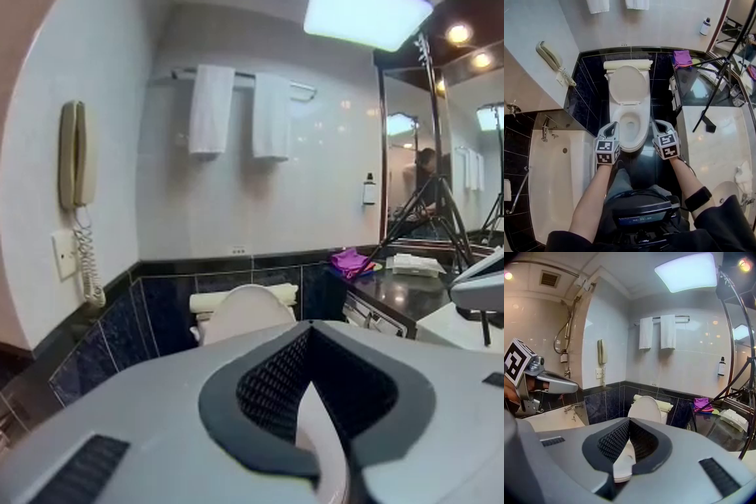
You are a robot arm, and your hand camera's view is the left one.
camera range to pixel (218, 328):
68.0 cm
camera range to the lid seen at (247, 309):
70.0 cm
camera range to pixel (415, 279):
65.6 cm
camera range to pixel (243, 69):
65.8 cm
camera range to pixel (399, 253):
85.4 cm
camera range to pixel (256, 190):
79.8 cm
